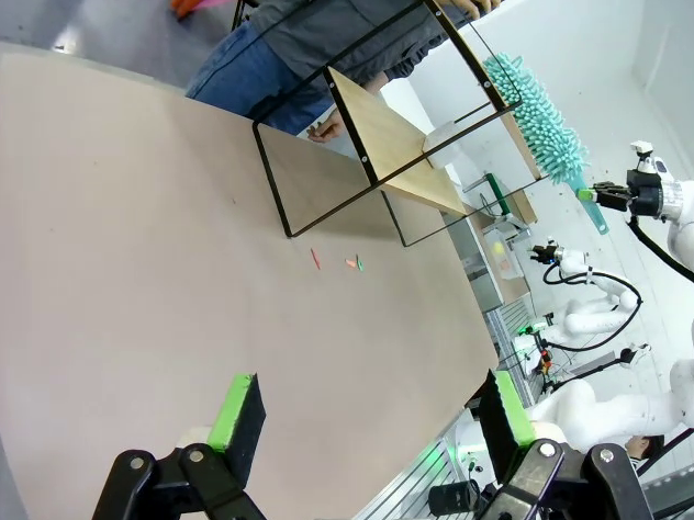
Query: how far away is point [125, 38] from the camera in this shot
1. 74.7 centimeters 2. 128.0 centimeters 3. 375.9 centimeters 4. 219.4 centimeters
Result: 2
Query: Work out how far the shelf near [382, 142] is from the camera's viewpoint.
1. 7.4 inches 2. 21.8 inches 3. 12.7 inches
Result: 2
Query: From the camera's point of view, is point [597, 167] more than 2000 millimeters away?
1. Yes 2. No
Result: 1
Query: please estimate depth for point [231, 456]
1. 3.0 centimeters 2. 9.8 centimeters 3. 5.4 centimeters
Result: 2
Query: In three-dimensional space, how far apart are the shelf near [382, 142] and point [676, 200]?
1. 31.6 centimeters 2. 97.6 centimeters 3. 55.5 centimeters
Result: 3
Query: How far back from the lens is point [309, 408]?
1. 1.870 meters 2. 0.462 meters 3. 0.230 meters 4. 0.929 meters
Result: 2
